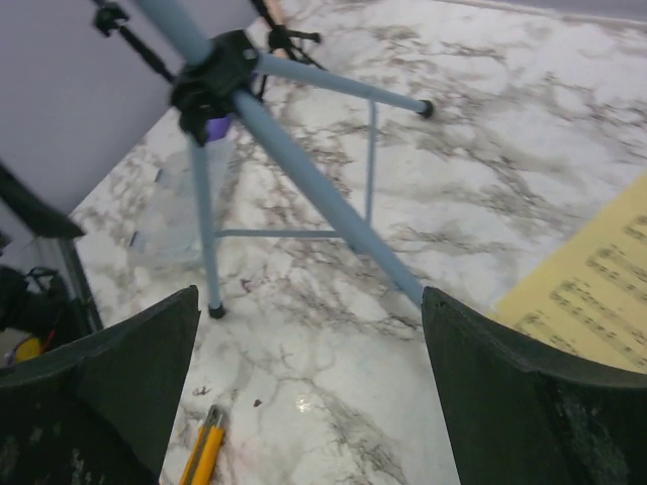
Please tell me whether pixel (428,422) or pixel (514,463) is farther from the camera.
(A) pixel (514,463)
(B) pixel (428,422)
B
Q: distance between pixel (194,468) and pixel (428,422)?
(A) 0.341 meters
(B) 0.241 meters
B
Distance between pixel (385,428) and pixel (569,28) please
(A) 0.762 meters
(B) 0.486 meters
B
Estimate how far pixel (125,123) lies from pixel (514,463) in the physical scene.
(A) 0.142 meters
(B) 0.498 meters
(C) 0.932 meters
(D) 0.266 meters
C
How far is pixel (385,428) from where the picture was taken?
(A) 0.345 meters
(B) 0.484 meters
A
Distance of pixel (569,28) from the lens?
(A) 0.455 meters
(B) 3.641 meters
(C) 0.911 meters
(D) 1.821 meters
A
depth of pixel (125,123)
(A) 0.491 meters
(B) 0.830 meters
(C) 1.404 meters
B
